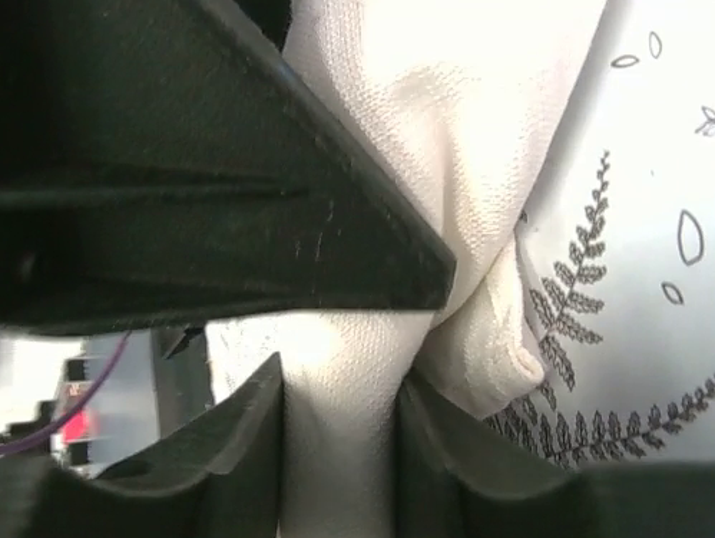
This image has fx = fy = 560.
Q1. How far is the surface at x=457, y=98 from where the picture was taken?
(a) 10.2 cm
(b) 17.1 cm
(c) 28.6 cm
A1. (a)

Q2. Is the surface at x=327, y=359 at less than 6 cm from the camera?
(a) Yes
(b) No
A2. (b)

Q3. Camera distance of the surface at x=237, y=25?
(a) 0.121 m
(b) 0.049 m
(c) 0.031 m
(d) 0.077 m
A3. (d)

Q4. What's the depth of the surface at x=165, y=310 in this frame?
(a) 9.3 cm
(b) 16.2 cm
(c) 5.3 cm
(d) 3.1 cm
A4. (a)

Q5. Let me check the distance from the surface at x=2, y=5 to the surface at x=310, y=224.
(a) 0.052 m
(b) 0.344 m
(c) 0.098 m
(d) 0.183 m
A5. (a)

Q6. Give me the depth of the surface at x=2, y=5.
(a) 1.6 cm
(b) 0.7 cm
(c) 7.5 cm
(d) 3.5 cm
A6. (c)

